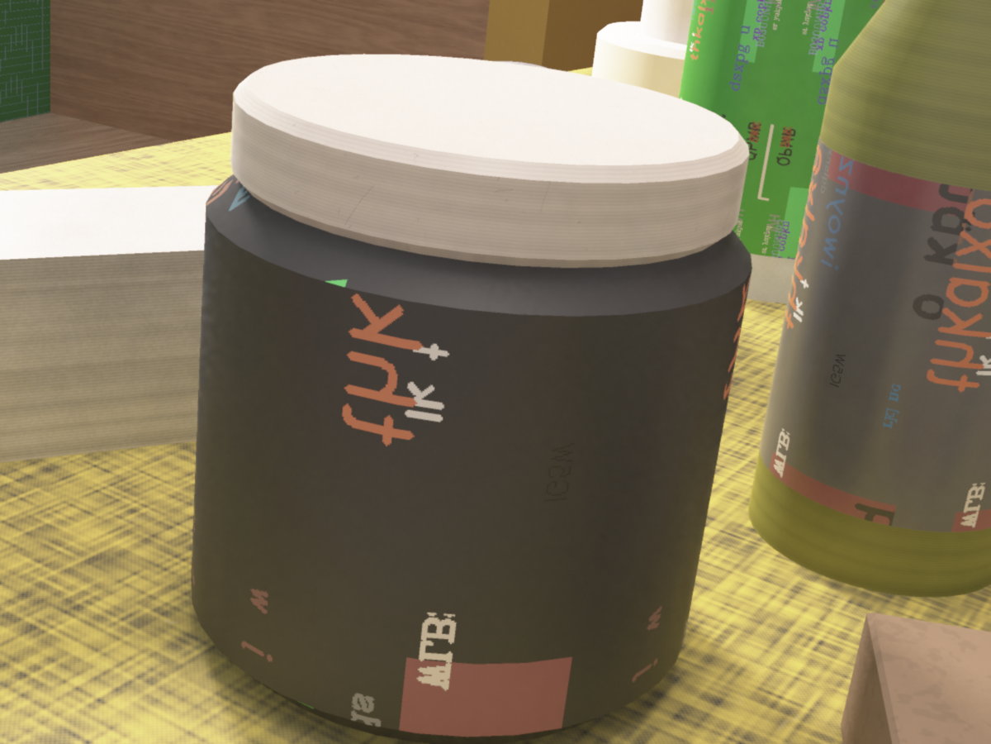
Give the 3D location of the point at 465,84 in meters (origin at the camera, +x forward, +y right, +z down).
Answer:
(0.247, -0.005, -0.048)

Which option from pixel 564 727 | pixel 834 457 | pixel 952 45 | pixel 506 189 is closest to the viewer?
pixel 506 189

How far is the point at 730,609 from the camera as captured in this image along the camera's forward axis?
0.932ft

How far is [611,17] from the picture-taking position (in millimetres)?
2722

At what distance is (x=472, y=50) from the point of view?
3767 millimetres

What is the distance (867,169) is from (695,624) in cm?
9.2

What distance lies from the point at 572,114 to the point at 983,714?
0.110m

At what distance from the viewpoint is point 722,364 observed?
22.9cm

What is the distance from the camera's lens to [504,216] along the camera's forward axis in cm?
19.9

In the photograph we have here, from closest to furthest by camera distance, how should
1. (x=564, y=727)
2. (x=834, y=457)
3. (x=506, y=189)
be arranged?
(x=506, y=189)
(x=564, y=727)
(x=834, y=457)

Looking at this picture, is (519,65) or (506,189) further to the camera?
(519,65)

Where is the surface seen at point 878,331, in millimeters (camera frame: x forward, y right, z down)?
(282, 74, -8)

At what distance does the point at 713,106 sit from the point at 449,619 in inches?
11.09

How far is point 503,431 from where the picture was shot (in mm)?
207

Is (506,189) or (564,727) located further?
(564,727)

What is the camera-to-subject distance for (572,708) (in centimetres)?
23.1

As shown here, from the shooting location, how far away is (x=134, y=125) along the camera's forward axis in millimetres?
4288

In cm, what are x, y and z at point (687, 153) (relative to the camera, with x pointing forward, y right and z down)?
(21.5, 2.8, -3.2)

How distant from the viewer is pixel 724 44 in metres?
0.454

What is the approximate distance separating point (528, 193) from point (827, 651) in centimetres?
12.1

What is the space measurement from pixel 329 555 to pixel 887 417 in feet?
0.402

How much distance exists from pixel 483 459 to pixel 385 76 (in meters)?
0.074
